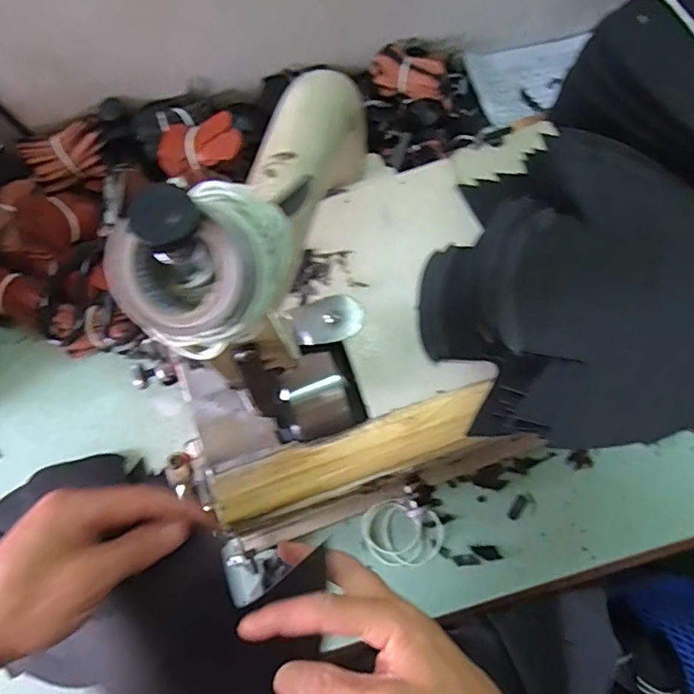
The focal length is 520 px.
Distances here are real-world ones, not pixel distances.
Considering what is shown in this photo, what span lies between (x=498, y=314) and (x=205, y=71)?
388 mm

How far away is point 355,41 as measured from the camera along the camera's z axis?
522 mm

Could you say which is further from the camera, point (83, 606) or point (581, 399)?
point (581, 399)

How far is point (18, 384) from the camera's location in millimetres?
531

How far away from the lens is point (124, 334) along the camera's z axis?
49.9 centimetres

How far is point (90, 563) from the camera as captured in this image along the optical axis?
0.28 m

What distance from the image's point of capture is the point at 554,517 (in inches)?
18.76

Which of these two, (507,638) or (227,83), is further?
(227,83)

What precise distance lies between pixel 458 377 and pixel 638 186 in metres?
0.18

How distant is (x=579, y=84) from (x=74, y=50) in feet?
1.49

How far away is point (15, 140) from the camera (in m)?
0.51

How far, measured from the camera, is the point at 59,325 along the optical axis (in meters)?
0.50

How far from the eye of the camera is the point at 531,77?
58.7 centimetres

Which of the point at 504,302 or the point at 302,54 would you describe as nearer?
the point at 504,302

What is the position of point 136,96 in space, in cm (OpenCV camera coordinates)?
(-20.3, -24.2, 52.0)

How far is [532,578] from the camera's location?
1.504ft

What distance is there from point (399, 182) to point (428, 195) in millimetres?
26

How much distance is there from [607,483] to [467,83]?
17.61 inches

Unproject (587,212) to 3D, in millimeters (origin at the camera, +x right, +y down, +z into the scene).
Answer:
(159, -88, 344)

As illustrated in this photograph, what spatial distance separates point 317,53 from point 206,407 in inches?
14.38

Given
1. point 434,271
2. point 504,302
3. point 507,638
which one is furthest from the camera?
point 507,638

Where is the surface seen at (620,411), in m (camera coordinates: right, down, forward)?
(0.161, 0.038, 0.302)

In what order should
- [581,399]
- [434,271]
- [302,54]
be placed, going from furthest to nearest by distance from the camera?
1. [302,54]
2. [434,271]
3. [581,399]
